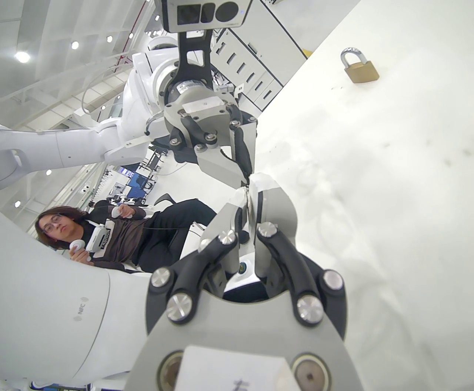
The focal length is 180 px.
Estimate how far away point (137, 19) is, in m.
4.75
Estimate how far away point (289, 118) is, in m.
0.41
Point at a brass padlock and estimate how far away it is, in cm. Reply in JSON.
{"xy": [361, 72], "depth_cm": 26.3}
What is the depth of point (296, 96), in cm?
42.7
